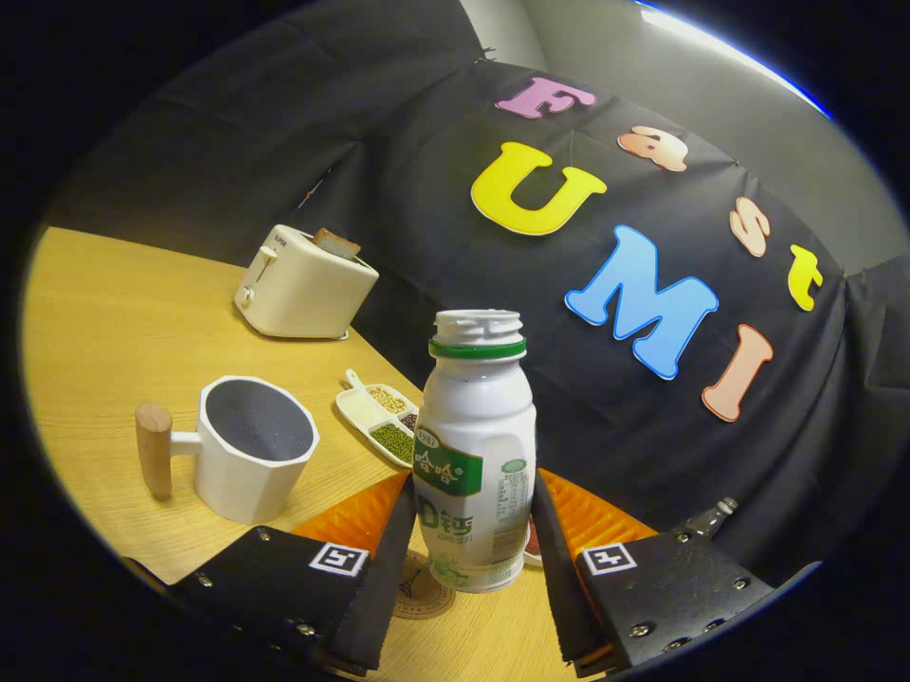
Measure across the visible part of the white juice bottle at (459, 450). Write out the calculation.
Actual size ≈ 4.7 cm
Edges: (413, 450), (536, 452)
Apparent size = √((536 − 413)² + (452 − 450)²) = 123 px
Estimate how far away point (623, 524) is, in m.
0.086
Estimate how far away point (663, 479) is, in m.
0.648
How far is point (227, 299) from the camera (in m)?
0.475
